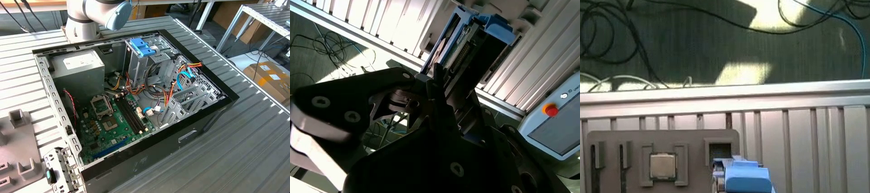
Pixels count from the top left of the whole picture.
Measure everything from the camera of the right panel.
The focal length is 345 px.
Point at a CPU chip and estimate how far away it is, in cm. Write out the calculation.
Location: (662, 167)
Opposite edges: (662, 153), (662, 180)
Size in the image = 180 − 153 = 27 px
Actual size ≈ 3.6 cm
Depth = focal length × actual size / size in the image = 345 × 3.6 / 27 = 46.0 cm
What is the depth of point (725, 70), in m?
1.31
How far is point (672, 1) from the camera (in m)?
1.30
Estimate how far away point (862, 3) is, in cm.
132.4
